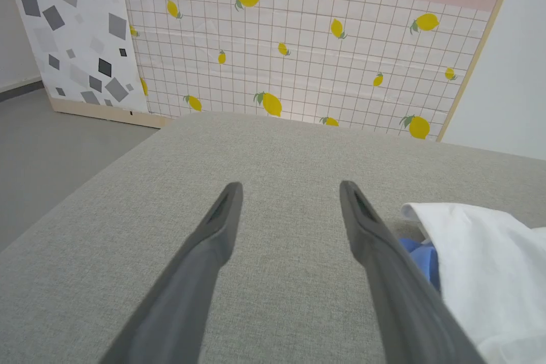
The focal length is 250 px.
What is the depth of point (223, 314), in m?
0.202
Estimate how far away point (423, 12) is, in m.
0.778
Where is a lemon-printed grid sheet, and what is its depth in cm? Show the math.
Location: (346, 62)
Opposite edges: (139, 68), (468, 68)
Span in the image = 468 - 139 = 329 px
Real span ≈ 126.7 cm
Depth = focal length · real span / span in the image = 250 · 126.7 / 329 = 96.3 cm
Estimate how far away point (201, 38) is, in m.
0.937
